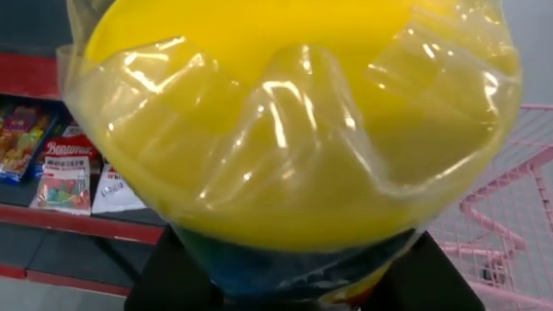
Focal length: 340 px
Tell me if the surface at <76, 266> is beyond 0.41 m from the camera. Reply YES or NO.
YES
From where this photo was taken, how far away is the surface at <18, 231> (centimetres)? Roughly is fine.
approx. 103 cm
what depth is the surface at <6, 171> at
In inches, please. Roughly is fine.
approx. 26 in
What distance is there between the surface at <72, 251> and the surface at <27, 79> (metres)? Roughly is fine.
approx. 0.88 m
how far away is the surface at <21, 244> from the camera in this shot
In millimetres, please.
approx. 1009 mm
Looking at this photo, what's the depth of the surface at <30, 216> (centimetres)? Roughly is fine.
approx. 67 cm
